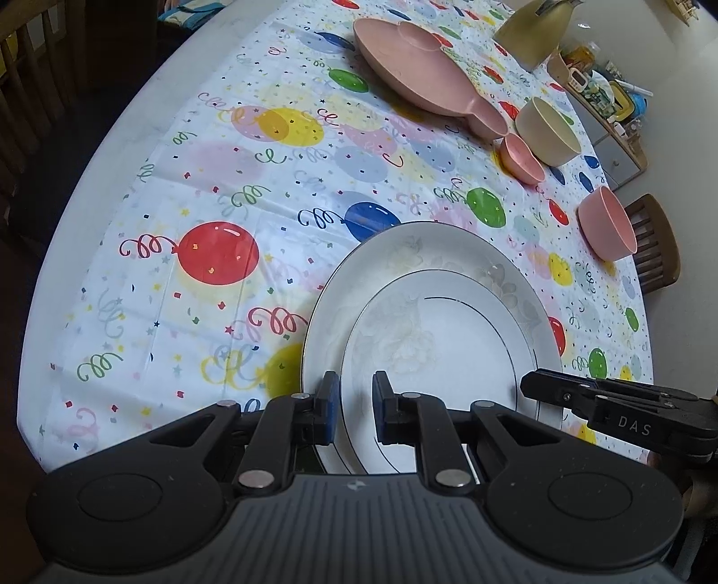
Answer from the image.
Along the camera's viewing axis, the point at (159,276) is 0.165 m out.
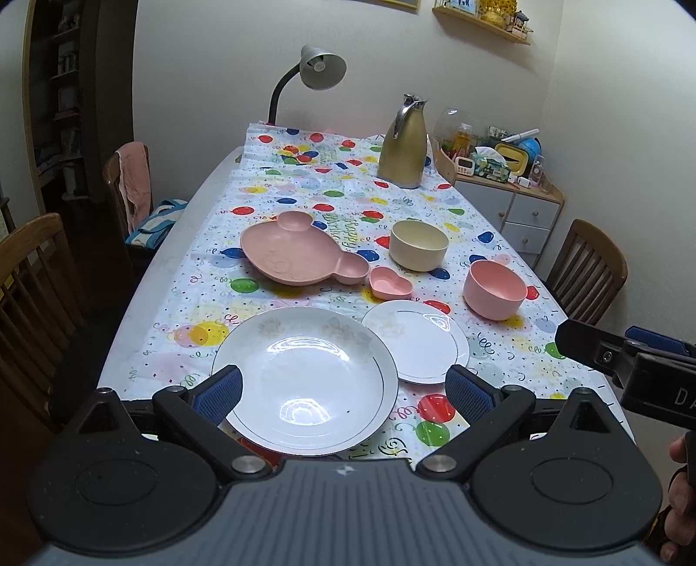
Along the camera's viewing axis, the point at (172,170) is 1.167 m out.
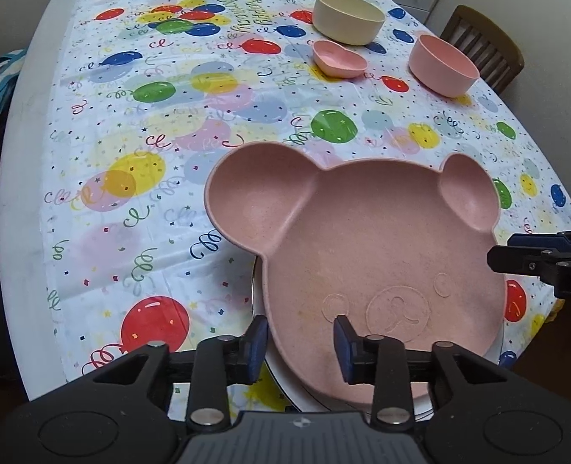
Along the camera's viewing axis, the point at (353,60) is 0.368 m out.
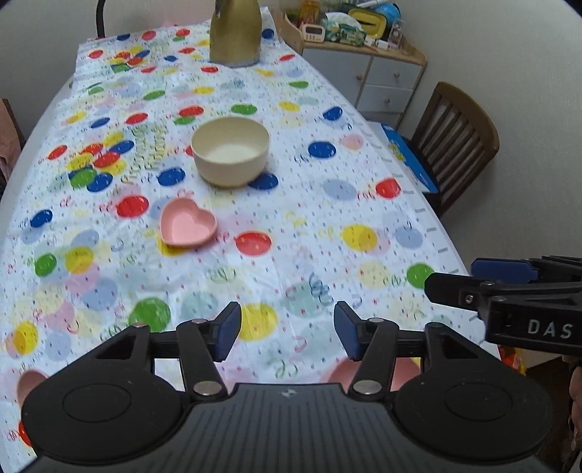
Along the camera's viewing axis, the point at (75,349) is 0.221 m out.
